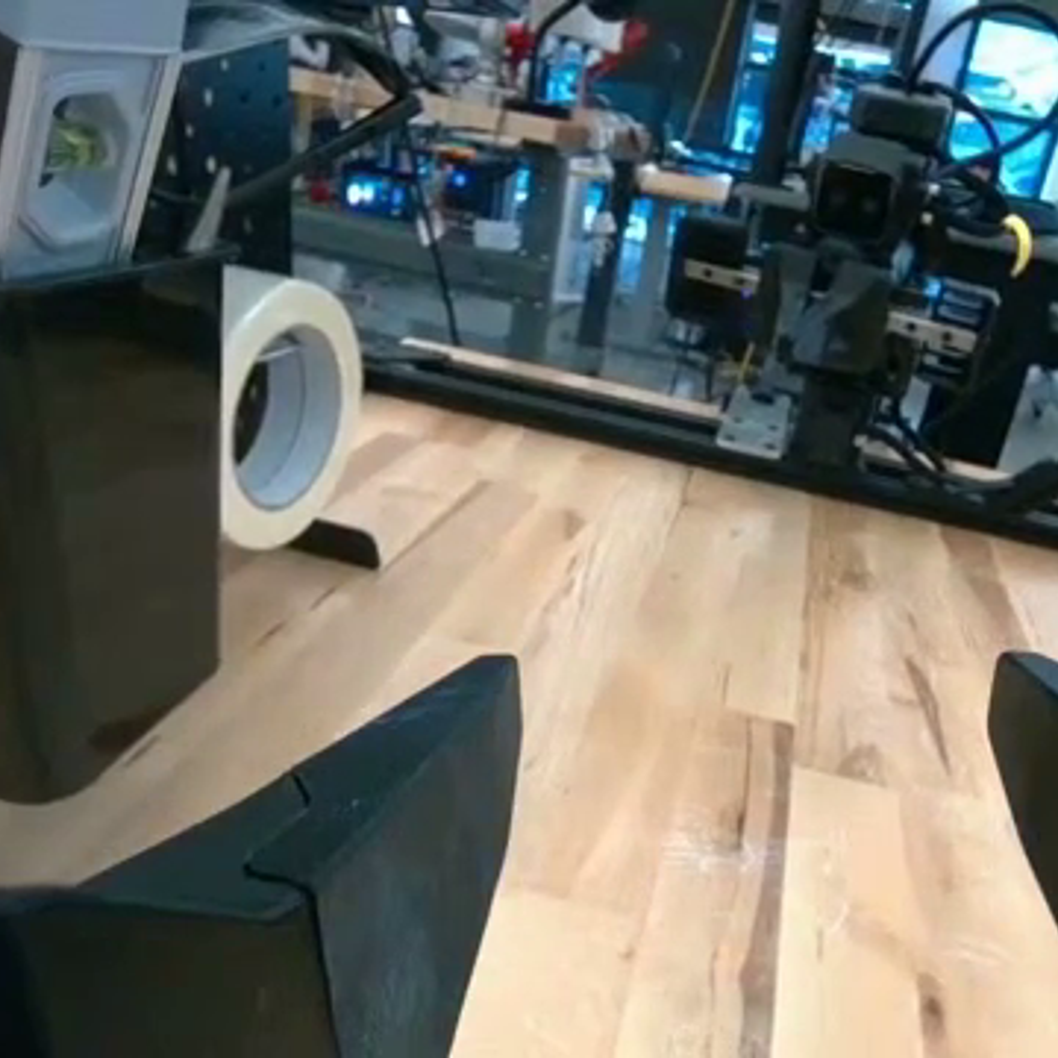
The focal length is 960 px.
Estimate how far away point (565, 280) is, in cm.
238.1
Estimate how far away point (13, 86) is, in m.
0.167
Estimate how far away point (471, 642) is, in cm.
44.3
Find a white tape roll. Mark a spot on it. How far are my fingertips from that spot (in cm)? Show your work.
Where the fingertips would meet: pixel (760, 705), depth ≈ 11.0 cm
White tape roll: pixel (289, 321), depth ≈ 38.4 cm
Ahead = object depth - fingertip depth = 38.4 - 11.0 = 27.4 cm
Right of the fingertips ≈ -16.5 cm
Down from the fingertips ≈ -10.7 cm
Total distance = √(ahead² + right² + down²) = √(27.4² + (-16.5)² + (-10.7)²) = 33.7 cm
